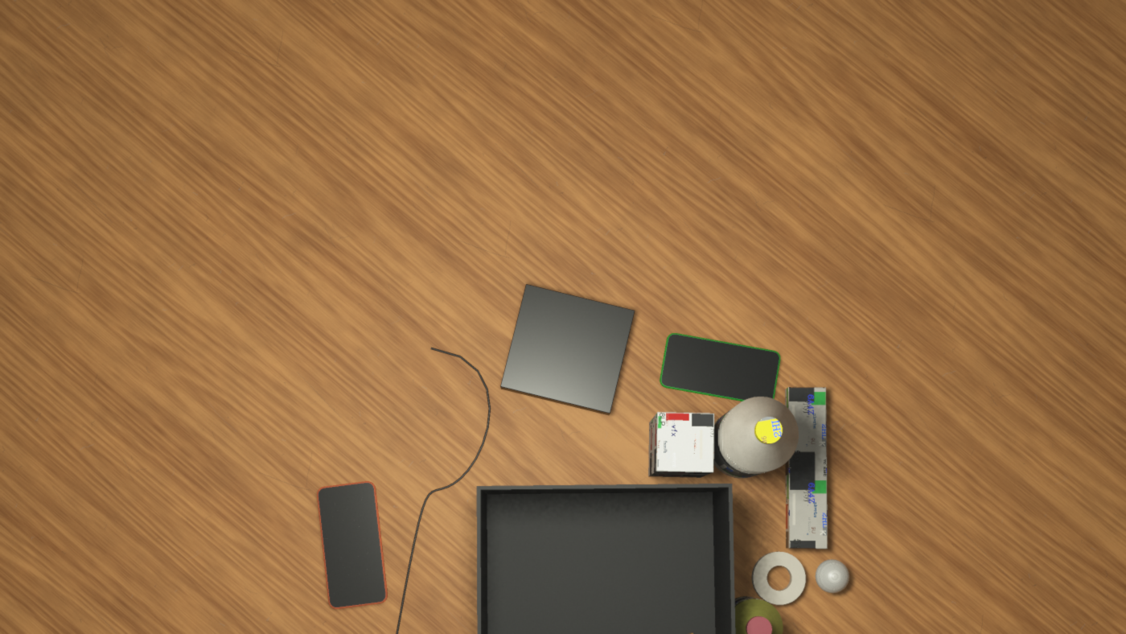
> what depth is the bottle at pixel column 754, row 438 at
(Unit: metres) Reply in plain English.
That's 2.09 metres.
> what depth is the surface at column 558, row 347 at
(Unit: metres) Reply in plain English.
That's 2.35 metres.
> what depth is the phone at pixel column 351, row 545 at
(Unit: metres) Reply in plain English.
That's 2.35 metres.
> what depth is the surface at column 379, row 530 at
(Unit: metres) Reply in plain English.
That's 2.35 metres.
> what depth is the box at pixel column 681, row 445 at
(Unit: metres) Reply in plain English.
That's 2.18 metres.
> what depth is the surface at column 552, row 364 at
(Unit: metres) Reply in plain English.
That's 2.34 metres.
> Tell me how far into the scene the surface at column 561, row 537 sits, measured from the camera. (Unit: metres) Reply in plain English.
I'd estimate 2.35 metres.
